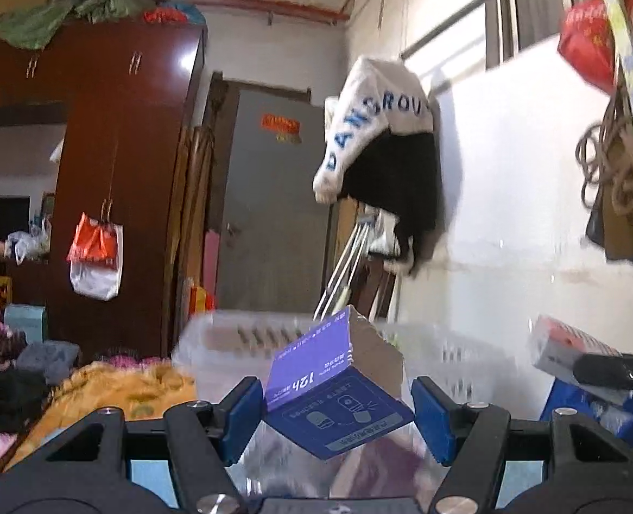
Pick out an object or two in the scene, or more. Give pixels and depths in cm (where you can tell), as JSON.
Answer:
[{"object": "blue table", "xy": [149, 473]}, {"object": "white basket", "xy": [450, 348]}, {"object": "purple box", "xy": [336, 392], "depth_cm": 12.7}]

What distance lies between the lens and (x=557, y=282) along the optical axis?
873mm

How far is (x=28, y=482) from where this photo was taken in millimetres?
52

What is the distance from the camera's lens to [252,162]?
2.764 metres

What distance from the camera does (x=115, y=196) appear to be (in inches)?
88.31

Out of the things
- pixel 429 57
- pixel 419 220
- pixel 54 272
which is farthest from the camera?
pixel 54 272

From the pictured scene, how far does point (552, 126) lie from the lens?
3.029ft

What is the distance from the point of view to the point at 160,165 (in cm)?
231.3

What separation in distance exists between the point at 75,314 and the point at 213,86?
1.903 m

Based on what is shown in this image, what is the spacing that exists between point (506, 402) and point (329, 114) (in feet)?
4.471

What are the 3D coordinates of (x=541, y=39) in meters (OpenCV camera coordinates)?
(0.731, -0.749, 1.062)

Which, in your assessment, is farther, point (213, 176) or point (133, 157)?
point (213, 176)

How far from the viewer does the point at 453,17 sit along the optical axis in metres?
1.158

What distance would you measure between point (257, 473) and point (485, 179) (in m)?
1.179

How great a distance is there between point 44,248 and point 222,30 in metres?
2.110

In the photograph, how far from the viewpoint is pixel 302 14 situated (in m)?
2.894

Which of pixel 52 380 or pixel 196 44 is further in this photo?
pixel 196 44

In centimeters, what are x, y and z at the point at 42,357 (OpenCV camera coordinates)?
(-97.8, 32.8, 116.7)
